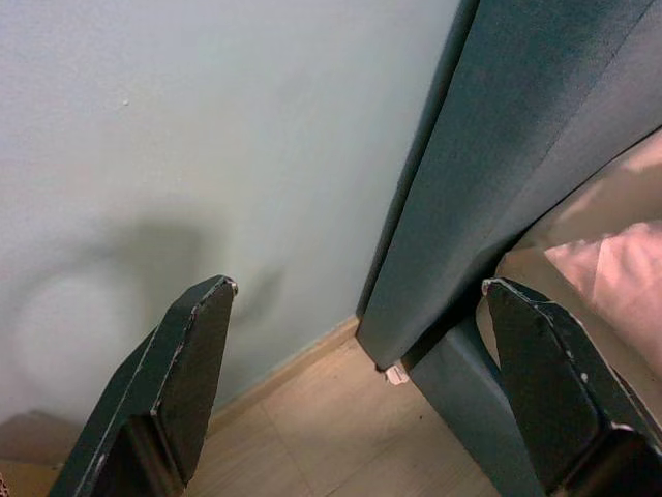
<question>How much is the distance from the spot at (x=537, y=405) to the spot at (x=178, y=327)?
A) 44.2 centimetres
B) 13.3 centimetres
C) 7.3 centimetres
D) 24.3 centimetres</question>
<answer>C) 7.3 centimetres</answer>
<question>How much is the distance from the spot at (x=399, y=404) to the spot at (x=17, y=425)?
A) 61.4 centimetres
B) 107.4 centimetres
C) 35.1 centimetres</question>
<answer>A) 61.4 centimetres</answer>
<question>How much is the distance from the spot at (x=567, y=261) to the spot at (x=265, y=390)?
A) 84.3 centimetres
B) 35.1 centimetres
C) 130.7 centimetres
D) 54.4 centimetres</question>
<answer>D) 54.4 centimetres</answer>
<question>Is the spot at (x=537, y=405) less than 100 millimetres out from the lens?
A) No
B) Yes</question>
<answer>B) Yes</answer>
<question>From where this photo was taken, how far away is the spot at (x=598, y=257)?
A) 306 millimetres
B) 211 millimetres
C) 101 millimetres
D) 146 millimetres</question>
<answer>A) 306 millimetres</answer>
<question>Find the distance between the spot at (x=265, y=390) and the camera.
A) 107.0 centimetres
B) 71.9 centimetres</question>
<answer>B) 71.9 centimetres</answer>
